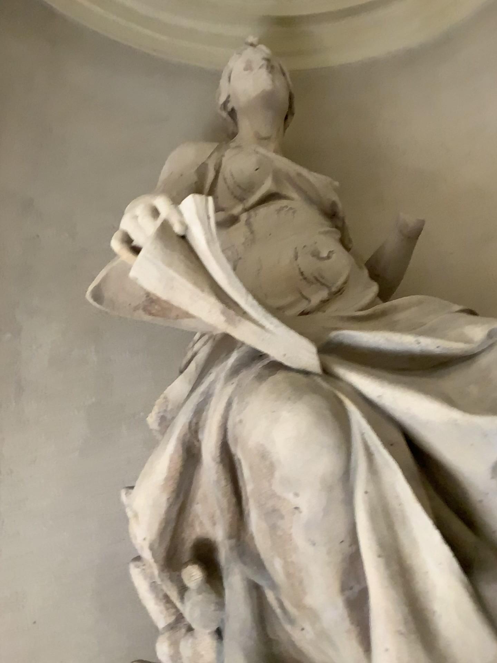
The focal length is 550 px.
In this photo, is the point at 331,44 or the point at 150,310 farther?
the point at 331,44

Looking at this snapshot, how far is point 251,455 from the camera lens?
116 centimetres

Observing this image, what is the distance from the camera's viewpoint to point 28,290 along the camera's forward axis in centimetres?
221

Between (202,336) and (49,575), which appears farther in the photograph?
(49,575)

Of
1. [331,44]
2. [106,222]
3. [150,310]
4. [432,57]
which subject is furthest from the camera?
[331,44]

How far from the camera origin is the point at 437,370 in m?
1.41

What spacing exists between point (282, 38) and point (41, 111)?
1811 millimetres

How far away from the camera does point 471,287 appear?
2.76 meters

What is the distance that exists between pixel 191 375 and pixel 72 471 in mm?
698

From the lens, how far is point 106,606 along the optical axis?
1.90 metres

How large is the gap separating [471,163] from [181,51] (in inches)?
74.2

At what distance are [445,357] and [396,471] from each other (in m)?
0.35

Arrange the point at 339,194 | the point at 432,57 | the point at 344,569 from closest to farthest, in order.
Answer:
1. the point at 344,569
2. the point at 339,194
3. the point at 432,57

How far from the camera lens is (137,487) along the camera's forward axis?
1372 millimetres

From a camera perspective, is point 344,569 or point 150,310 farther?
point 150,310

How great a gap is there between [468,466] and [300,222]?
1141 mm

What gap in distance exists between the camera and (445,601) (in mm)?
1060

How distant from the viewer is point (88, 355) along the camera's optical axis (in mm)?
2268

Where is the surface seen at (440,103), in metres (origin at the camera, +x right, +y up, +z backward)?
(1.11, 1.32, -3.22)

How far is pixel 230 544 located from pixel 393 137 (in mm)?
2618

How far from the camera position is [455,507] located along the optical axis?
1.28 m

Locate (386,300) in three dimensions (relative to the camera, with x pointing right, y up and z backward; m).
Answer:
(0.50, 0.11, -2.05)

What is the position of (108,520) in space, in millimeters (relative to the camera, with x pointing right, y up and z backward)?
(-513, -696, -2016)
